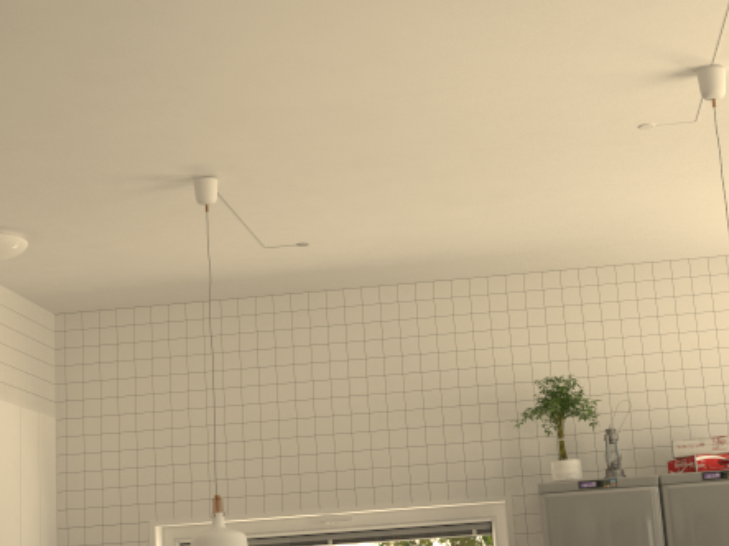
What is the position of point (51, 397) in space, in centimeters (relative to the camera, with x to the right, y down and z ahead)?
(-167, 66, 785)

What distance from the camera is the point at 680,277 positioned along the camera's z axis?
7.60 meters

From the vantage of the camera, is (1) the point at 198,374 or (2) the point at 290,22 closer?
(2) the point at 290,22

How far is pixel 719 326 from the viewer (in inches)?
296

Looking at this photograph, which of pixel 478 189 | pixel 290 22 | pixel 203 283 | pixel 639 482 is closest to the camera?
pixel 290 22

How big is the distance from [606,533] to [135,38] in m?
3.70

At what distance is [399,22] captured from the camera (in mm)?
4252

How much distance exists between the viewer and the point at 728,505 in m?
6.82

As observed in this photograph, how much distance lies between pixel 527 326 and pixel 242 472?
5.50ft

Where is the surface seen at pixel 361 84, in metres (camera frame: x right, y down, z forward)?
(-0.01, -0.61, 4.75)

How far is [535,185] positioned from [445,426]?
195 cm

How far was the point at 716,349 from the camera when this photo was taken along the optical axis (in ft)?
24.6

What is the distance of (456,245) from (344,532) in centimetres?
174

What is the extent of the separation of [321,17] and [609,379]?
385 cm

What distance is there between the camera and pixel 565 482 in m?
6.95

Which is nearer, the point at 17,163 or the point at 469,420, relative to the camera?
the point at 17,163

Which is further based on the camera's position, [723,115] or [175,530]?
[175,530]

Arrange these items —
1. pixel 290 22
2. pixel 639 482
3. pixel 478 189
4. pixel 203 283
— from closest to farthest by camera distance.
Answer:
1. pixel 290 22
2. pixel 478 189
3. pixel 639 482
4. pixel 203 283

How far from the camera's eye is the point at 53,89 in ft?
15.2

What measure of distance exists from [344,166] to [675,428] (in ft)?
8.96

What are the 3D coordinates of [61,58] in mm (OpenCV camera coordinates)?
(-907, -644, 4373)

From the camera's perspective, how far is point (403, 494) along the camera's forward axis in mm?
7549

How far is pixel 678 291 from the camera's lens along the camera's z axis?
7.58 meters
